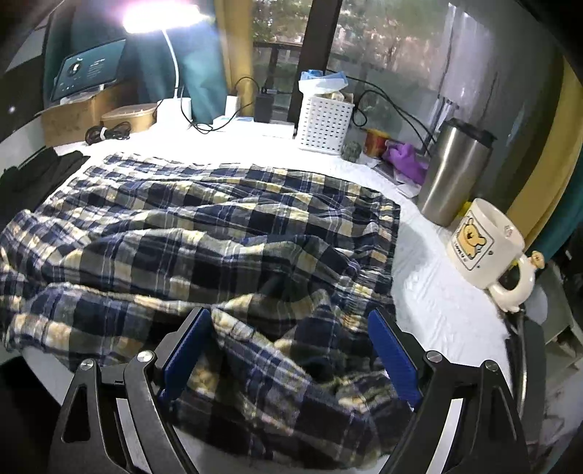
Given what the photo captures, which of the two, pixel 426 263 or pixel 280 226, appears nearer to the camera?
pixel 280 226

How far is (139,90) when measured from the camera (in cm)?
38.5

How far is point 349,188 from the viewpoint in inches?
10.32

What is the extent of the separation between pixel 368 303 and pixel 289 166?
0.862ft

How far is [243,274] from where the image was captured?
142 mm

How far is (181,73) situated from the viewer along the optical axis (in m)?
0.35

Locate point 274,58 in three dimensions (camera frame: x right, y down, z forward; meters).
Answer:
(-0.034, -0.445, 0.381)

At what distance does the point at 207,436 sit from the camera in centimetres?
8.1

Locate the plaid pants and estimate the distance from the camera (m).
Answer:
[203,233], 0.156 m

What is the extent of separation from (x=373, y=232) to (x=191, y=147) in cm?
34.3

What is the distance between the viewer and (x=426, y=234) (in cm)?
26.3

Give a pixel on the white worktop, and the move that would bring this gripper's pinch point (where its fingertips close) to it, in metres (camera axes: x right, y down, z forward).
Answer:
(430,292), offset (0.142, 0.005, 0.063)

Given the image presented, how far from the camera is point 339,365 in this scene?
4.69 inches

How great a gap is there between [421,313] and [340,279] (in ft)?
0.30

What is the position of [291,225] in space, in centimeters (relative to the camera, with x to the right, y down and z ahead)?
(0.2, -2.1, 18.7)

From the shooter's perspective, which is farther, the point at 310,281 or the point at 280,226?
the point at 280,226

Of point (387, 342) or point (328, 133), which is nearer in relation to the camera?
point (387, 342)

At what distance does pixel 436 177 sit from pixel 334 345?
27.8 centimetres

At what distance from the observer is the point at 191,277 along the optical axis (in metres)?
0.14
